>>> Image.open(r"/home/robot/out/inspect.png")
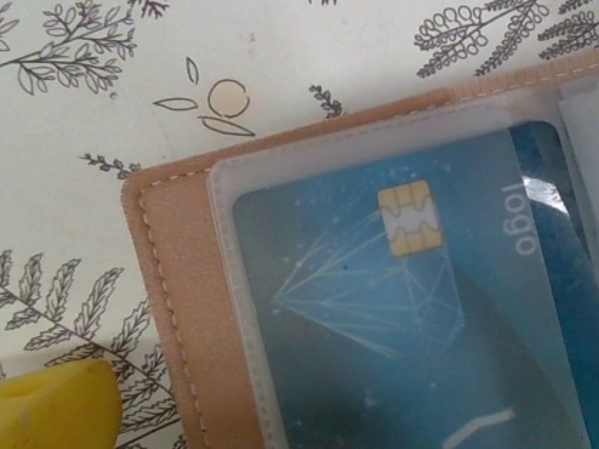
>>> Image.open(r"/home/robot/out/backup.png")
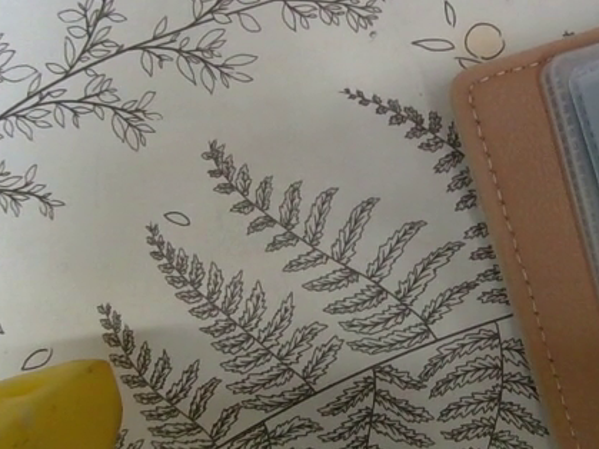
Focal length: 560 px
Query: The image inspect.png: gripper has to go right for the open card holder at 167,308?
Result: No
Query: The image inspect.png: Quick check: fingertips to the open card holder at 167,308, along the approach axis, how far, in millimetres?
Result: About 9 mm
